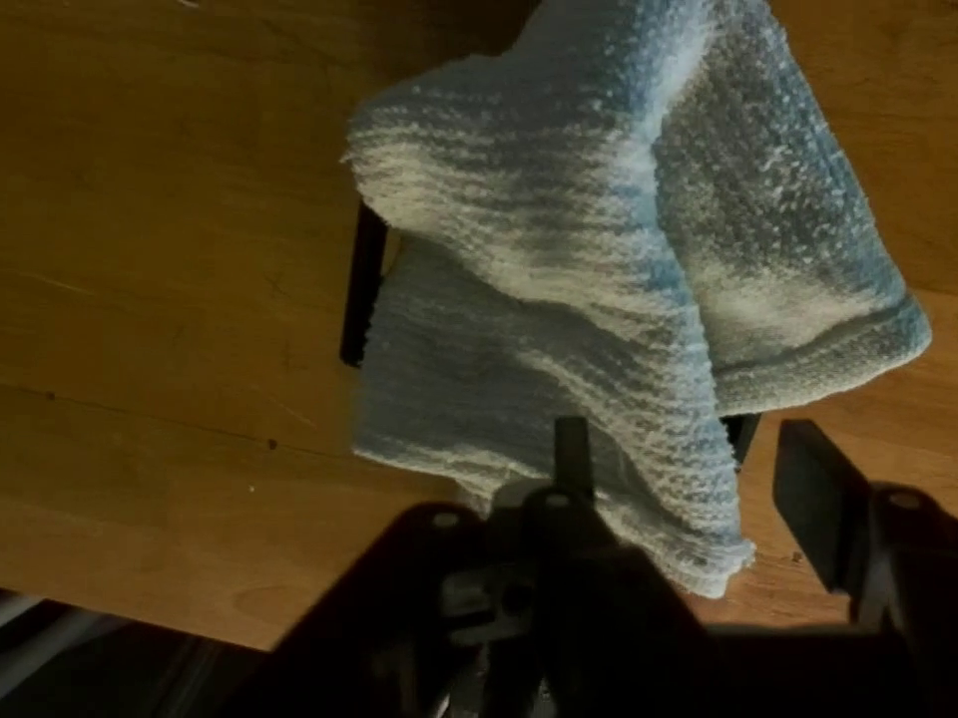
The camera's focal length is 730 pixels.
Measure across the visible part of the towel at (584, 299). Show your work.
True size ~ 15.0 cm
Endpoints: (376, 305), (906, 290)
Apparent size = sqrt((906 - 376)**2 + (305 - 290)**2) = 530 px
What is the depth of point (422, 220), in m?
0.21
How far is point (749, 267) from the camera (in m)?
0.19
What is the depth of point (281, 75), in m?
0.34
